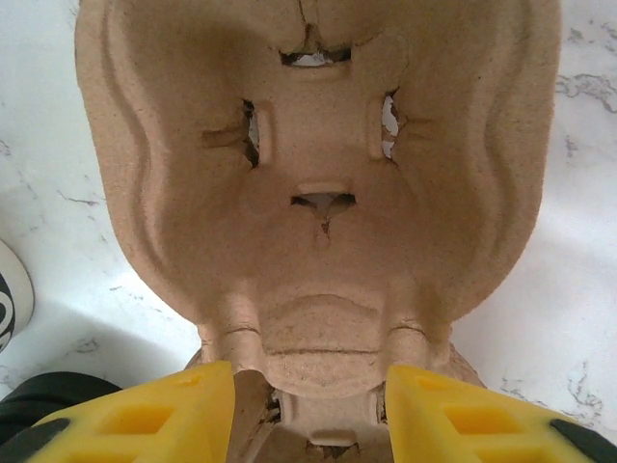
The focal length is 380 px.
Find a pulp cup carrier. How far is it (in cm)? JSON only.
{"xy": [318, 164], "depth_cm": 12.6}
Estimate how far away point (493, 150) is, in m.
0.085
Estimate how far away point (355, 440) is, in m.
0.164
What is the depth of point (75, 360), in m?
0.180
